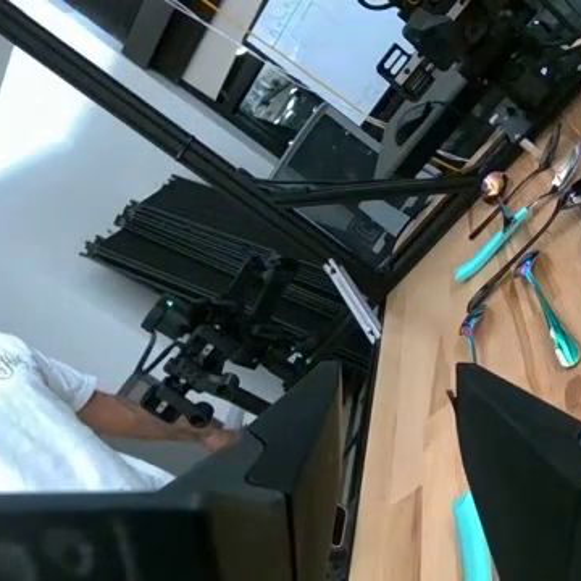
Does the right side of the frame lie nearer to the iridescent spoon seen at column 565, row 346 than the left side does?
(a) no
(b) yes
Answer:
b
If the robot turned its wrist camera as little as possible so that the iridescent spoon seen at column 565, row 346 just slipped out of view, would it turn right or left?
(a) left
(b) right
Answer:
a
